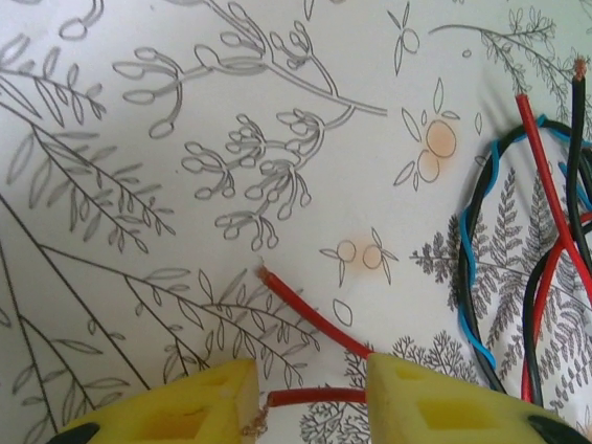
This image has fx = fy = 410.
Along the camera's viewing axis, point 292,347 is 104mm out.
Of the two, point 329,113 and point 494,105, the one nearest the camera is point 329,113.
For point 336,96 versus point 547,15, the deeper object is point 547,15.
